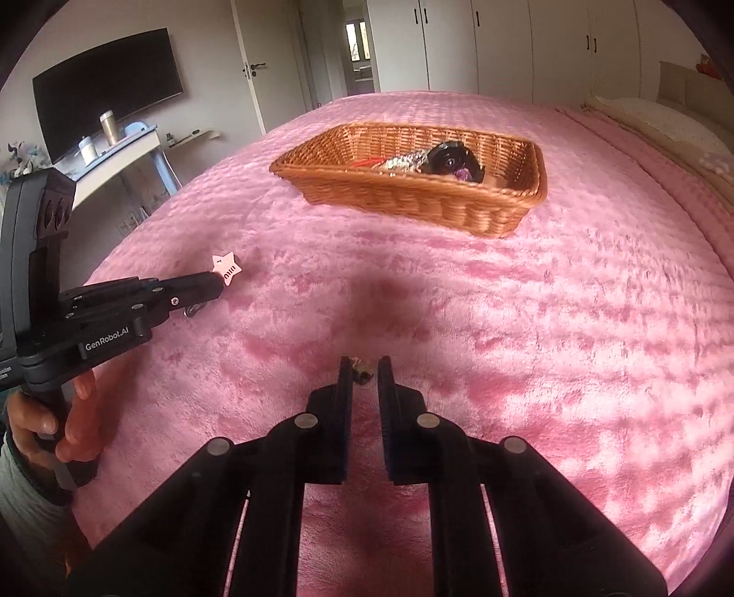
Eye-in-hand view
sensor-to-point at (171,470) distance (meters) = 0.121
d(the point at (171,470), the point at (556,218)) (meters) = 0.408
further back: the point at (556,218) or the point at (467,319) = point at (556,218)
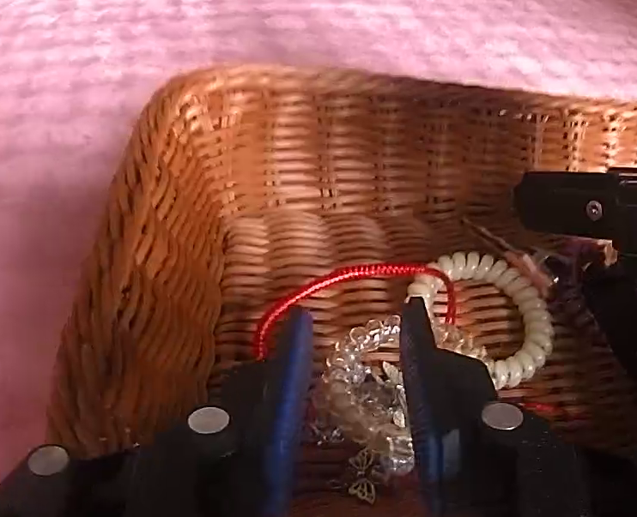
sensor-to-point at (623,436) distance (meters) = 0.156
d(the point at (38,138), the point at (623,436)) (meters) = 0.307
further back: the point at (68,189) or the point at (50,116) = point at (50,116)
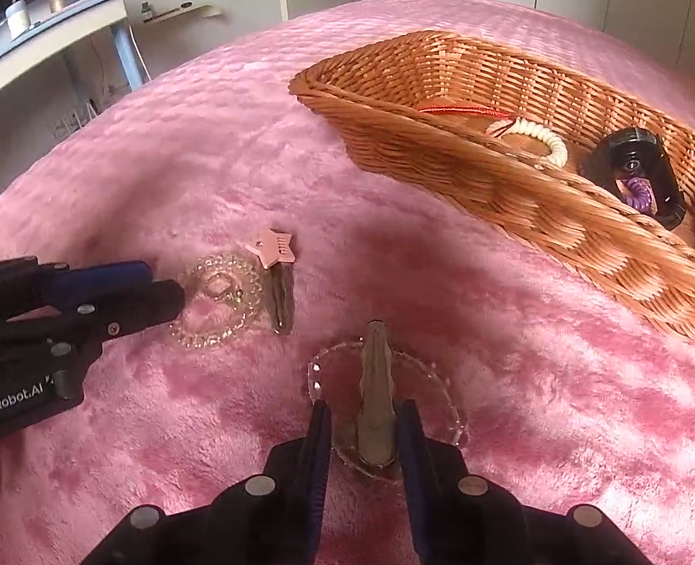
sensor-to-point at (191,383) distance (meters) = 0.139
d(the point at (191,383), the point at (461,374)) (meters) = 0.106
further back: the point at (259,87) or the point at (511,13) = point at (511,13)
